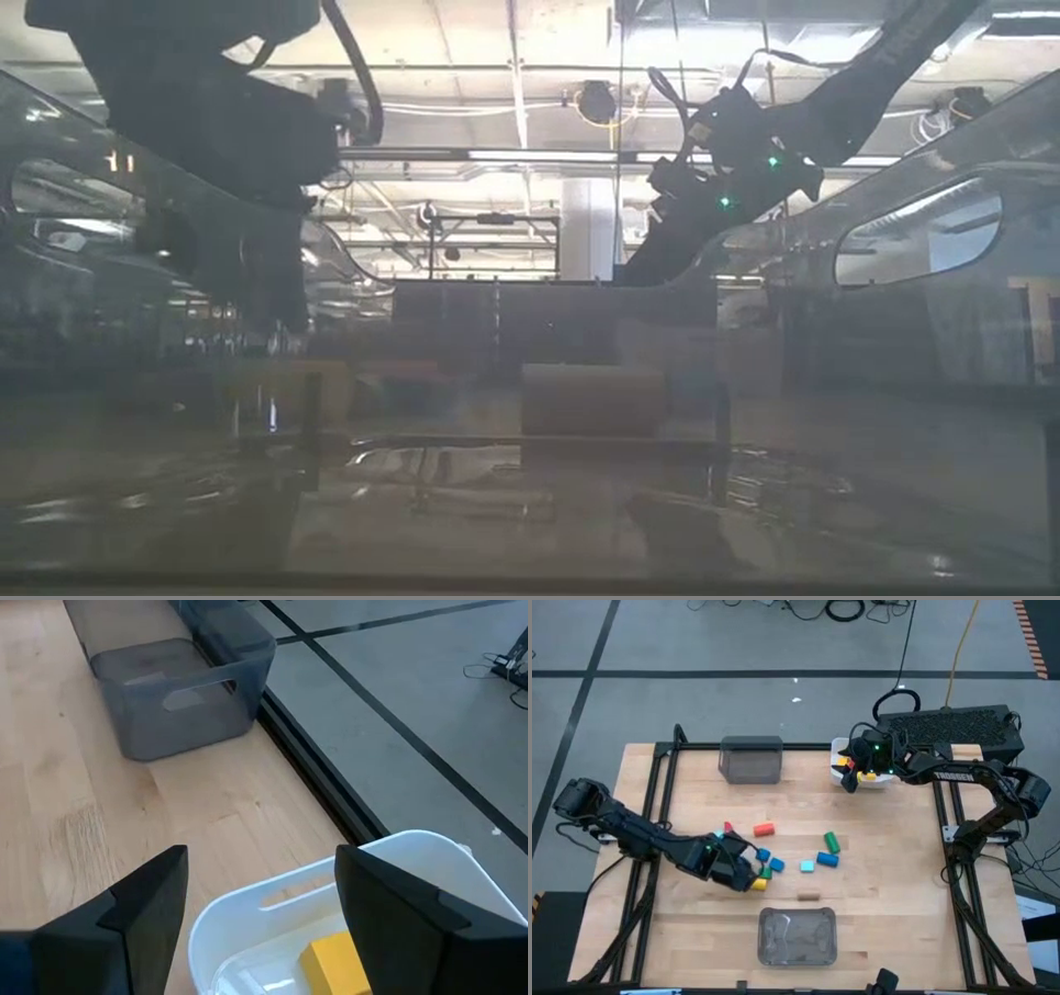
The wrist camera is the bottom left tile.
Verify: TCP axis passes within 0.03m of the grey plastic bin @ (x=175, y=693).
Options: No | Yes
No

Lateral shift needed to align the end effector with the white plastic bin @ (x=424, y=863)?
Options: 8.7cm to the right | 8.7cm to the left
8.7cm to the right

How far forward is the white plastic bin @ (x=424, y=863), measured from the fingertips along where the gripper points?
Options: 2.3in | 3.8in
2.3in

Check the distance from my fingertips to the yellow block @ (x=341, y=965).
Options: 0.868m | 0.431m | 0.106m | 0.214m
0.106m

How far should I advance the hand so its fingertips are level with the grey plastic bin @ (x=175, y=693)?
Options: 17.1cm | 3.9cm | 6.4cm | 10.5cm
17.1cm

